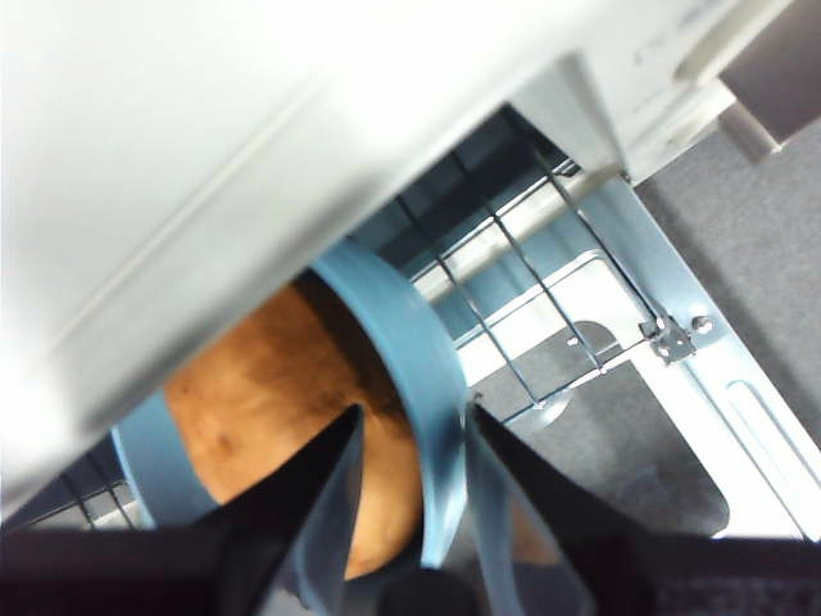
alignment offset from the gripper axis to the orange-brown potato at (268, 429) ... left by 3.7 cm / down by 0.7 cm
